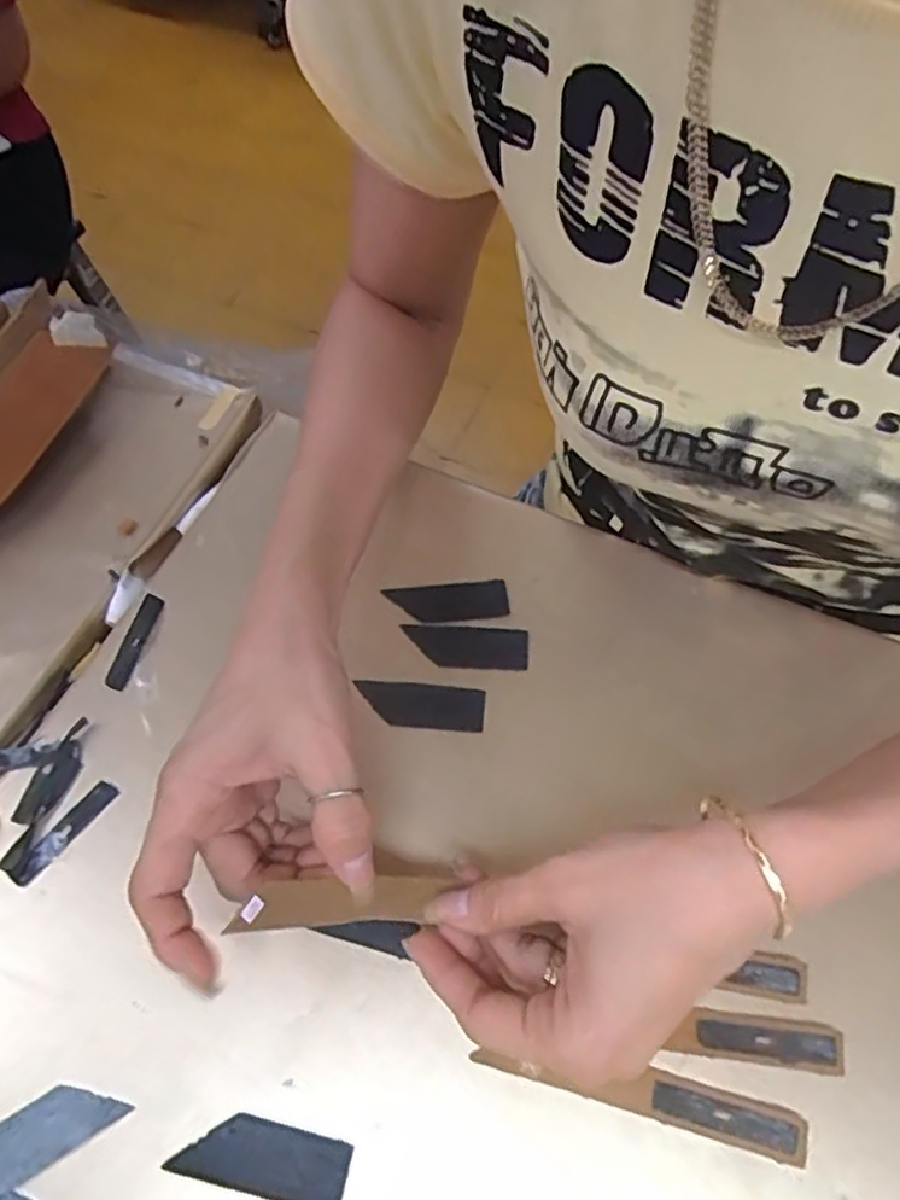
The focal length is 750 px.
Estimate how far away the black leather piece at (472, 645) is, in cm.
38.6
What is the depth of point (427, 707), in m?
0.37
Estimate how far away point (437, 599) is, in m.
0.40
